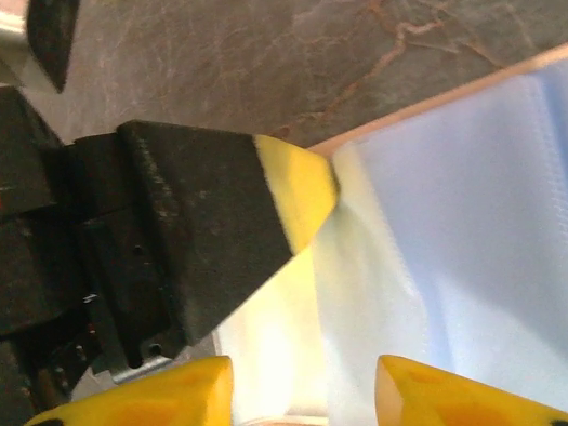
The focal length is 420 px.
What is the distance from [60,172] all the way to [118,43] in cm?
17.5

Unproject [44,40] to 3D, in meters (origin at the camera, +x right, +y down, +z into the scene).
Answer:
(-0.063, -0.045, 0.114)

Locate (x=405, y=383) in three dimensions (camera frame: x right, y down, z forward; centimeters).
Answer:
(2.2, 3.1, 7.5)

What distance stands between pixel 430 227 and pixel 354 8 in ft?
0.261

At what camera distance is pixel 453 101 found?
0.122 m

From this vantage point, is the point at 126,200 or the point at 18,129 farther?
the point at 126,200

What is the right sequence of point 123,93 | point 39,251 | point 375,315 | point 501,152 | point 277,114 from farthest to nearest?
1. point 123,93
2. point 277,114
3. point 375,315
4. point 501,152
5. point 39,251

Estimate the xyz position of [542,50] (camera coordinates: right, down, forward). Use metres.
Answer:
(0.068, -0.043, 0.107)

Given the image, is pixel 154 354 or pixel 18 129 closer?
pixel 18 129

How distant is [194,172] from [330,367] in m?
0.088

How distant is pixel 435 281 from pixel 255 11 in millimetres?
128

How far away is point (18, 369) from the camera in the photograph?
76mm

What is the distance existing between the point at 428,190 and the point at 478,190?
0.046 feet

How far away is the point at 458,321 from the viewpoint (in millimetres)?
117

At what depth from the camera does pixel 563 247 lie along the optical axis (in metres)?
0.101

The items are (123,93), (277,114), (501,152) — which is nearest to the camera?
(501,152)

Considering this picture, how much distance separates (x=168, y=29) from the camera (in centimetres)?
21.2

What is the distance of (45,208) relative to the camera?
0.083m

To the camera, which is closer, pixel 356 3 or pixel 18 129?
pixel 18 129

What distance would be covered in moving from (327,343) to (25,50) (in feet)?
0.415

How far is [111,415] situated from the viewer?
70mm

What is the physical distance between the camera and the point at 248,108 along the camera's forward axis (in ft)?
0.586

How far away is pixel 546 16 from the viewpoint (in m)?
0.106
